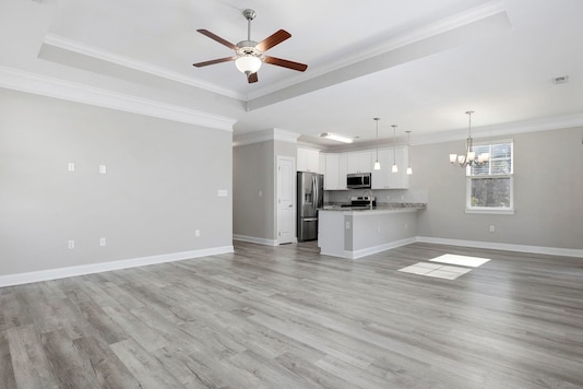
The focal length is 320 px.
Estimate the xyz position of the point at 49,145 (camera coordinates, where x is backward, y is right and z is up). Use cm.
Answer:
(-421, -335, 67)

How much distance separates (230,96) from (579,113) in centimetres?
647

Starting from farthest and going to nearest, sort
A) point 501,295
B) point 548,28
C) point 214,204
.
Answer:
point 214,204
point 501,295
point 548,28

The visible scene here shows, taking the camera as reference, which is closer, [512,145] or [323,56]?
[323,56]

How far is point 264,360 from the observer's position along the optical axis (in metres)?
2.20

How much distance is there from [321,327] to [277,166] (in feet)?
17.2

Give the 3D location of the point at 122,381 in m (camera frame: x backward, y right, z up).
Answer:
(-1.88, -1.04, -1.15)

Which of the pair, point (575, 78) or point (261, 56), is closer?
point (261, 56)

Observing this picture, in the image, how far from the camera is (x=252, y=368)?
2.08m

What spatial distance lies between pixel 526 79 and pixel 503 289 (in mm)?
2777

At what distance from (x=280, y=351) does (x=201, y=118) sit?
190 inches

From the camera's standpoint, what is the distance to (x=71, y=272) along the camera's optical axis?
4.36m

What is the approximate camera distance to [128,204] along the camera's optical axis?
5.01m

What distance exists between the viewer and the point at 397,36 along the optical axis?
377cm

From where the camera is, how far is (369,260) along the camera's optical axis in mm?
5818

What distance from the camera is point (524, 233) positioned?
6974 millimetres

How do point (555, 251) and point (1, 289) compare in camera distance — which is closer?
point (1, 289)

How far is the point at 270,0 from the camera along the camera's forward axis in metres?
3.08

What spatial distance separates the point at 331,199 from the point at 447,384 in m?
8.34

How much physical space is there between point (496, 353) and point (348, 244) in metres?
3.65

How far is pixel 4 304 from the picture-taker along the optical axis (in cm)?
318

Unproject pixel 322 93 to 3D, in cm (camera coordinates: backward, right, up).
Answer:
(-486, 45, 152)

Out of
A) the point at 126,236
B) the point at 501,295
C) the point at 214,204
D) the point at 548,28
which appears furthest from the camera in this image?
the point at 214,204
